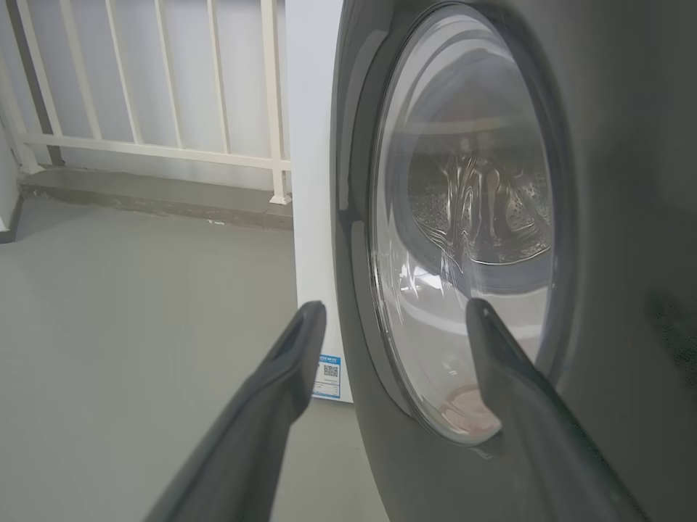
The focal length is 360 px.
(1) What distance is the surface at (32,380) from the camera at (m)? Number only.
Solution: 0.743
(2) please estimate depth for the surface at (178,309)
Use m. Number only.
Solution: 0.966
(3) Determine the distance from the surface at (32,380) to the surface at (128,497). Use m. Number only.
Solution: 0.364
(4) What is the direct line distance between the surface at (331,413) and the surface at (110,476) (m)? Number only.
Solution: 0.366
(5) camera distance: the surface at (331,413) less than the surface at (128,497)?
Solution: No.
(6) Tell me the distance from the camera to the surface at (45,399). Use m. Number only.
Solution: 0.704
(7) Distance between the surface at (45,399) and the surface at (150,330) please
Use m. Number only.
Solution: 0.231
